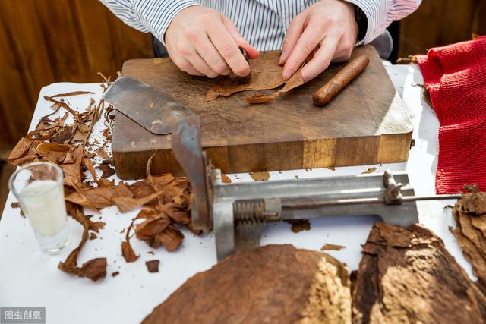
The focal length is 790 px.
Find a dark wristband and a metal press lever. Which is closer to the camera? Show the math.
Dark wristband: pixel (361, 23), depth ≈ 134.9 cm
Metal press lever: pixel (283, 198), depth ≈ 103.1 cm
Comparison: 103.1 < 134.9
Closer to the camera: metal press lever
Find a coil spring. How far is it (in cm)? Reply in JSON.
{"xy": [249, 212], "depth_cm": 100.1}
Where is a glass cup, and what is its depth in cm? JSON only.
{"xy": [42, 203], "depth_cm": 98.2}
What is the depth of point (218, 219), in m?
0.997
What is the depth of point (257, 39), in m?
1.431
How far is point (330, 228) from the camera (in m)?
1.060
